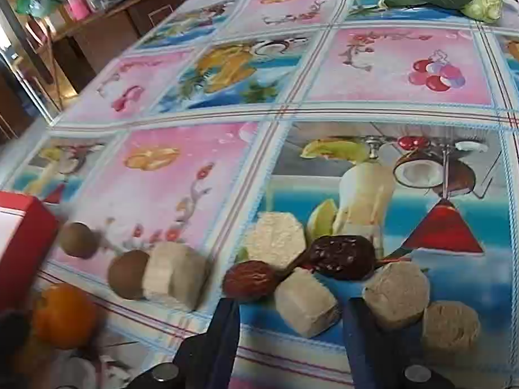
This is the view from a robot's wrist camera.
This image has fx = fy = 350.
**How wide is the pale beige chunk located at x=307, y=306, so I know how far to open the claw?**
About 1 in across.

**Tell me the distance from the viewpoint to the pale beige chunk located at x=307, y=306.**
Depth: 5 in.

